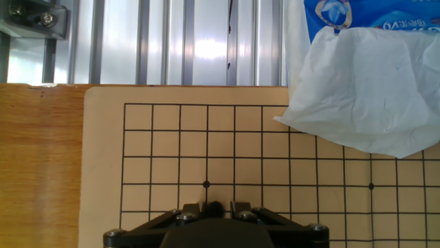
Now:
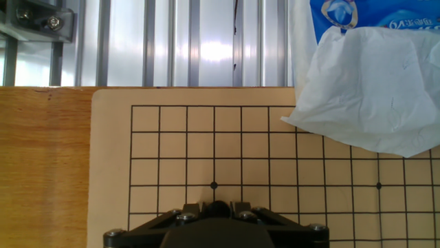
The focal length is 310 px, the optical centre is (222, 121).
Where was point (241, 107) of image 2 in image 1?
[235, 107]
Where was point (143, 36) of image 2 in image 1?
[137, 34]
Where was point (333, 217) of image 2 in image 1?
[325, 217]
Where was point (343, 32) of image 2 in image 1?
[336, 32]
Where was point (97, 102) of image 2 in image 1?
[90, 99]
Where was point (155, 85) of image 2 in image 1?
[148, 83]
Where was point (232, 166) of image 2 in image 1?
[225, 165]
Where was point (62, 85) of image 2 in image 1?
[55, 82]
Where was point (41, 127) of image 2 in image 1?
[33, 124]
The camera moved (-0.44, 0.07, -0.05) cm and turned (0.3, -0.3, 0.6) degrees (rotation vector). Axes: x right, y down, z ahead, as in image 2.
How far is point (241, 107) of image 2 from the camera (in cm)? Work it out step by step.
Same point in image 1: (235, 107)
Lens distortion: small
Without the rotation = (235, 107) rotated by (-0.3, 0.3, -0.6) degrees = (236, 108)
Shift in x = 236 - 241 = -5 px, too small to triangulate
Depth by eye: about 27.3 cm
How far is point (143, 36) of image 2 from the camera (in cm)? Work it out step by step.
Same point in image 1: (137, 34)
Lens distortion: small
Without the rotation = (137, 34) rotated by (-0.3, 0.3, -0.6) degrees = (138, 37)
Shift in x = 138 - 143 = -5 px, too small to triangulate
Depth by eye: about 28.1 cm
